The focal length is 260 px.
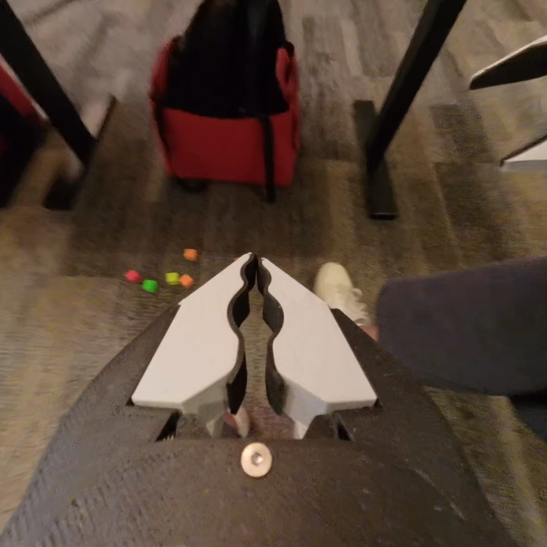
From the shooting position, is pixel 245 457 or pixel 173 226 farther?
pixel 173 226

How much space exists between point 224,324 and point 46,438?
0.757m

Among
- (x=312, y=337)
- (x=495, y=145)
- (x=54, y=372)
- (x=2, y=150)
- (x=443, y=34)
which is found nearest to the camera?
(x=312, y=337)

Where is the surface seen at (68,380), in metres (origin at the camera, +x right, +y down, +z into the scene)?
(-0.501, 0.262, 0.592)

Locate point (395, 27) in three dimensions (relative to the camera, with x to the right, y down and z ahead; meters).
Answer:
(0.605, -1.223, 1.381)

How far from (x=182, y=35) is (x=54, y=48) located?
0.948m

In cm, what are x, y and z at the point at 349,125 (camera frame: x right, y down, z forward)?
(29.1, -57.6, 105.3)

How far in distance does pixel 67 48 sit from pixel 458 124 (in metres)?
1.742

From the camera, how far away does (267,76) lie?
2.484 feet

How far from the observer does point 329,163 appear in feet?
3.147

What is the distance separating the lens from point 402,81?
2.411 feet

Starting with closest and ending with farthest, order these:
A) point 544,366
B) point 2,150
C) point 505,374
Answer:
point 544,366, point 505,374, point 2,150

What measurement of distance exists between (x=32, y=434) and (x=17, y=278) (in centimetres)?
42.3

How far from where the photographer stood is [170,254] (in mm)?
762

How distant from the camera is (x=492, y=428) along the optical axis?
0.615 m

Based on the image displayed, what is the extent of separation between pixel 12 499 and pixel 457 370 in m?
0.875

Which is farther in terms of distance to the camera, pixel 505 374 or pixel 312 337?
pixel 505 374

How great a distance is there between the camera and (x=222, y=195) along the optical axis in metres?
0.871

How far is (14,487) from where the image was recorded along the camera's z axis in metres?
0.494

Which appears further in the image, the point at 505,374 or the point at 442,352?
the point at 442,352

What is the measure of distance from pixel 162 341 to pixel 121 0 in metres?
2.128

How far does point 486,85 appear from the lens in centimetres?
14.7

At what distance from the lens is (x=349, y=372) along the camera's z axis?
2.83 inches
